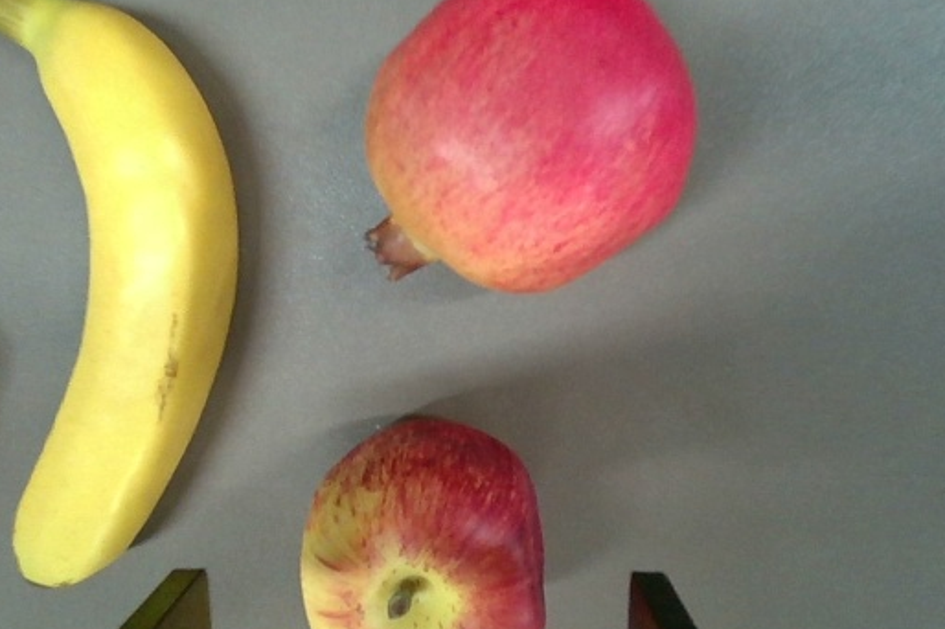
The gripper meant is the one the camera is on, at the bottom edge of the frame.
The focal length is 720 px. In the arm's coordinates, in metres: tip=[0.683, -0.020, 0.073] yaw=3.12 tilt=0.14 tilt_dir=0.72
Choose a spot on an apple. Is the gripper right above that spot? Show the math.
Apple: pixel (421, 563)
Spot straight below the gripper: (427, 583)
Offset right in the image ~ -0.001 m
Offset up in the image ~ 0.005 m
Image right, in the arm's axes = (cos(yaw), sin(yaw)) = (cos(3.12), sin(3.12)) = (-1.000, 0.022)
Image up, in the arm's axes = (-sin(yaw), cos(yaw)) = (-0.022, -1.000)
Move = offset right * image right + offset up * image up = -0.001 * (-1.000, 0.022) + 0.005 * (-0.022, -1.000) = (0.001, -0.005) m
Target = tip + move = (0.683, -0.020) + (0.001, -0.005) = (0.684, -0.025) m
Distance to move = sqrt(0.001**2 + (-0.005)**2) = 0.005 m
Lined up (within 0.02 m)? 0.005 < 0.02, so yes
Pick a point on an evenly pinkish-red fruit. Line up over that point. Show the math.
Evenly pinkish-red fruit: pixel (532, 122)
Spot straight below the gripper: (427, 583)
Offset right in the image ~ 0.027 m
Offset up in the image ~ 0.108 m
Image right, in the arm's axes = (cos(yaw), sin(yaw)) = (cos(3.12), sin(3.12)) = (-1.000, 0.022)
Image up, in the arm's axes = (-sin(yaw), cos(yaw)) = (-0.022, -1.000)
Move = offset right * image right + offset up * image up = 0.027 * (-1.000, 0.022) + 0.108 * (-0.022, -1.000) = (-0.029, -0.107) m
Target = tip + move = (0.683, -0.020) + (-0.029, -0.107) = (0.654, -0.127) m
Distance to move = sqrt((-0.029)**2 + (-0.107)**2) = 0.111 m
Lined up to begin with (within 0.02 m)? 0.111 >= 0.02, so no
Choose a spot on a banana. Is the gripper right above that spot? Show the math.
Banana: pixel (127, 278)
Spot straight below the gripper: (427, 583)
Offset right in the image ~ -0.085 m
Offset up in the image ~ 0.074 m
Image right, in the arm's axes = (cos(yaw), sin(yaw)) = (cos(3.12), sin(3.12)) = (-1.000, 0.022)
Image up, in the arm's axes = (-sin(yaw), cos(yaw)) = (-0.022, -1.000)
Move = offset right * image right + offset up * image up = -0.085 * (-1.000, 0.022) + 0.074 * (-0.022, -1.000) = (0.083, -0.076) m
Target = tip + move = (0.683, -0.020) + (0.083, -0.076) = (0.766, -0.096) m
Distance to move = sqrt(0.083**2 + (-0.076)**2) = 0.113 m
Lined up (within 0.02 m)? 0.113 >= 0.02, so no
